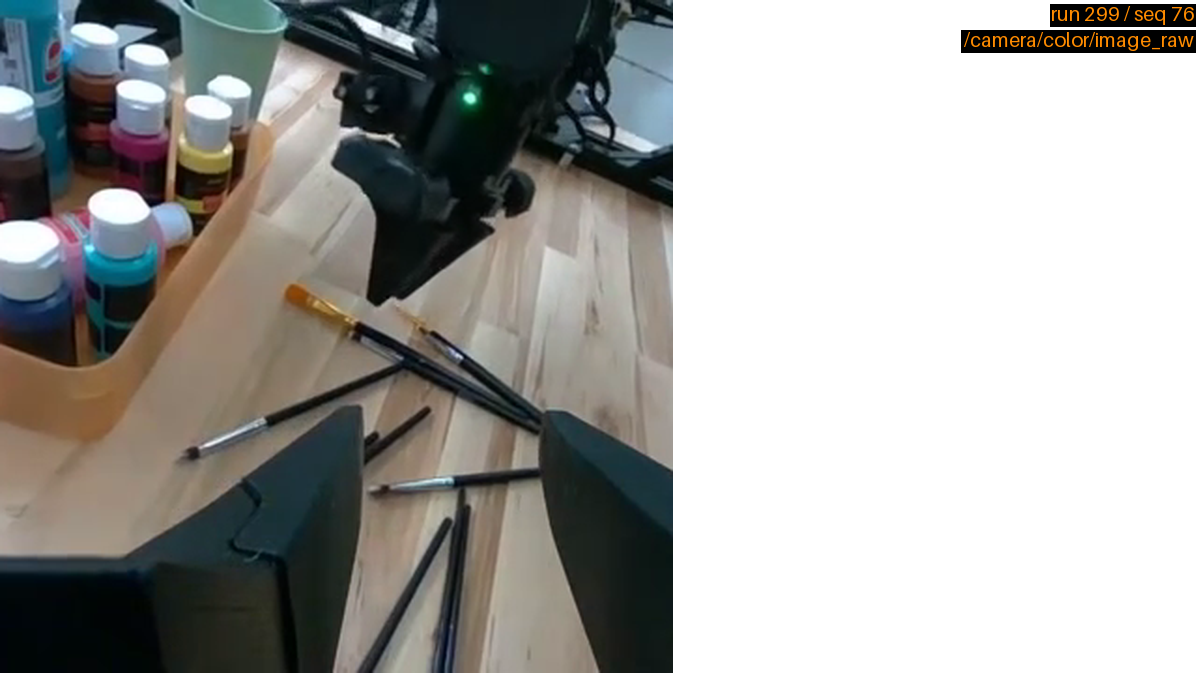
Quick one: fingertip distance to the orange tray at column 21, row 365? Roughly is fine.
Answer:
Right now, the orange tray at column 21, row 365 is 221 mm from the gripper tips.
